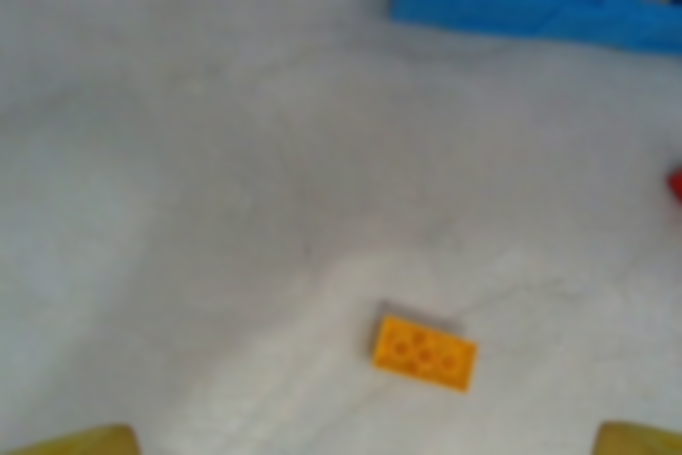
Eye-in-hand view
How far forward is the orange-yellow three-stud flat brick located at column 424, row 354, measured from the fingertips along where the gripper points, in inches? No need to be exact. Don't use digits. Six inches
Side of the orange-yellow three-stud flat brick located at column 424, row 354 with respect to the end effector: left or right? Right
